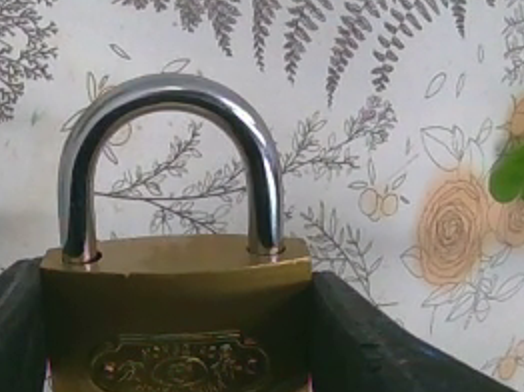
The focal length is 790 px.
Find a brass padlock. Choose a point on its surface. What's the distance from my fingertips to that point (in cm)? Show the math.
Where the fingertips would meet: at (177, 288), depth ≈ 14.9 cm
Brass padlock: at (181, 335), depth ≈ 13.5 cm
Forward = object depth − fingertip depth = 13.5 − 14.9 = -1.4 cm
Right of the fingertips ≈ 0.1 cm
Down from the fingertips ≈ 0.6 cm
Total distance = √(forward² + right² + down²) = √((-1.4)² + 0.1² + 0.6²) = 1.5 cm
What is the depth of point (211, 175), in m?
0.235
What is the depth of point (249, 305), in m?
0.134
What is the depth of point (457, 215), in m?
0.298
